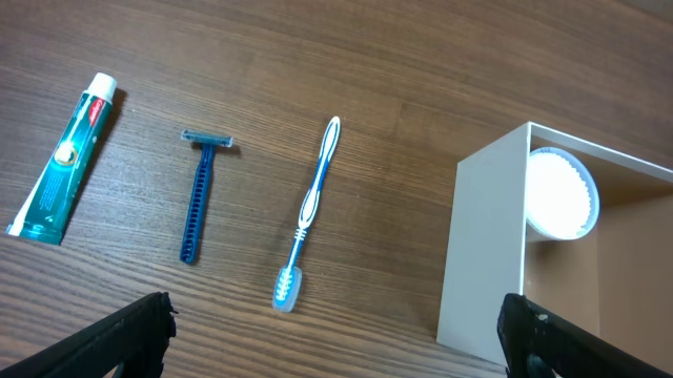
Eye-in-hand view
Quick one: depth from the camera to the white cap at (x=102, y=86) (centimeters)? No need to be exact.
28
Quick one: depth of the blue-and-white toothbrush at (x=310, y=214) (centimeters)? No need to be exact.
30
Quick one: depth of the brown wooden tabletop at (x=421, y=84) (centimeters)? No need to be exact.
38
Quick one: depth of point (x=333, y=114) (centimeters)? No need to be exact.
35
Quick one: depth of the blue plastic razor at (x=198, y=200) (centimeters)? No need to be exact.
29
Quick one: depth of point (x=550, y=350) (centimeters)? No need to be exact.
7
